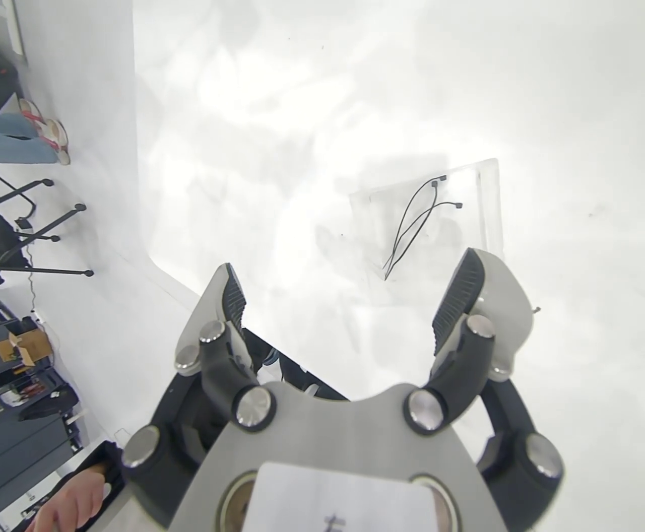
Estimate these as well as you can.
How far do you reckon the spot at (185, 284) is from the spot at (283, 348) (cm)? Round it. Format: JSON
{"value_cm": 18}
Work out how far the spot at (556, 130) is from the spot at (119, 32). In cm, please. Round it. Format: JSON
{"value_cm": 197}
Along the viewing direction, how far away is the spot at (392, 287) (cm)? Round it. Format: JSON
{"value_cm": 22}
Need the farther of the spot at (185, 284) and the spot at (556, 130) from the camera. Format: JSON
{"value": "spot at (185, 284)"}
